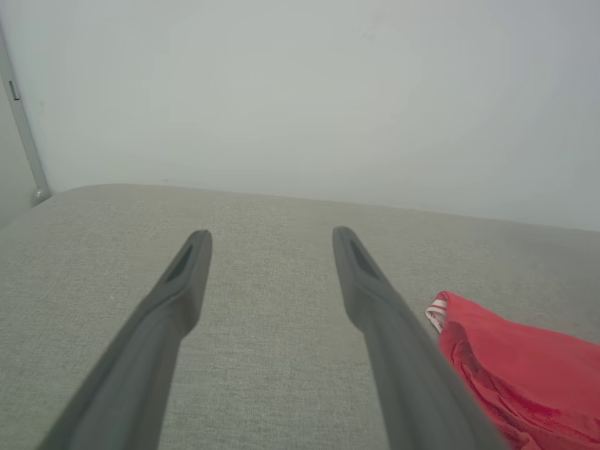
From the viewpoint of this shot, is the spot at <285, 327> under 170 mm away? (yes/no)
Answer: No
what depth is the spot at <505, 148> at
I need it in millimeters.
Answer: Approximately 646 mm.
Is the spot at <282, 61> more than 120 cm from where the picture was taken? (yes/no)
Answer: No
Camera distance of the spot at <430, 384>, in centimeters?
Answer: It's 5.9 cm away.
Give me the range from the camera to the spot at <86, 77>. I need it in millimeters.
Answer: That's 562 mm.
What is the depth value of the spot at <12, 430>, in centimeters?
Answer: Somewhere near 18.5 cm.
